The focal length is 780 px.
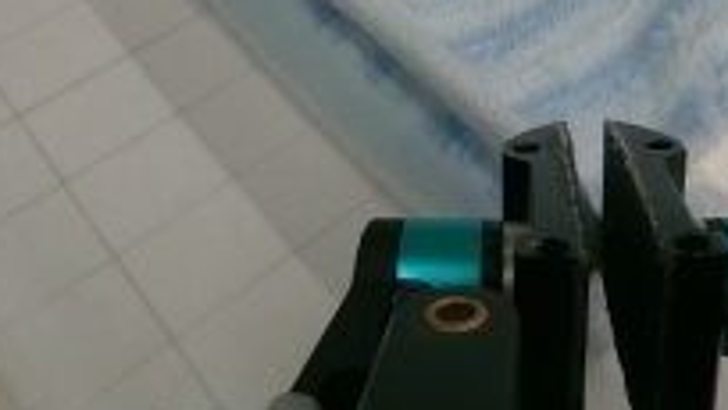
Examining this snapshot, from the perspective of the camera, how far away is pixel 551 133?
9.8 centimetres

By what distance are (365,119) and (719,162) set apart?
0.067 meters

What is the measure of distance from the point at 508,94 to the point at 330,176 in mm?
37

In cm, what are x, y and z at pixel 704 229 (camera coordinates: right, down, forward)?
(3.4, 0.3, 7.3)

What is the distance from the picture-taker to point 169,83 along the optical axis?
16.1cm

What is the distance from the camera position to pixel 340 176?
145mm

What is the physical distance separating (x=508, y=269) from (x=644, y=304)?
1.5 centimetres

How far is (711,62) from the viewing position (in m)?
0.146

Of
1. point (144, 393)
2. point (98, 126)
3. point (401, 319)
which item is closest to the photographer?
point (401, 319)

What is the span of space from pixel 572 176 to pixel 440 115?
58 mm

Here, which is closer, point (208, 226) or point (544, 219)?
point (544, 219)

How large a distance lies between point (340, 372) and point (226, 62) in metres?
0.102

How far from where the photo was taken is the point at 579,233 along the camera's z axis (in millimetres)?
77

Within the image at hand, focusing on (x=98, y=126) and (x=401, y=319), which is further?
(x=98, y=126)

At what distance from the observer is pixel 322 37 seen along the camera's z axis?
160mm

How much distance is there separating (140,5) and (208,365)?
3.25 inches

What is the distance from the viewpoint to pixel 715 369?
0.239ft

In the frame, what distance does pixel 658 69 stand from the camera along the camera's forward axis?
5.78 inches

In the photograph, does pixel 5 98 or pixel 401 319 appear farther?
pixel 5 98

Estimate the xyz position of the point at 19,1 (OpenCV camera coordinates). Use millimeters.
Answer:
(-71, -43, 176)

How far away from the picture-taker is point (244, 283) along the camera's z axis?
0.451 feet

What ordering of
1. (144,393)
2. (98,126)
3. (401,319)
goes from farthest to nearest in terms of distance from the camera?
(98,126)
(144,393)
(401,319)

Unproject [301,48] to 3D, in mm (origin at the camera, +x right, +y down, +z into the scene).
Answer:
(-12, -32, 160)
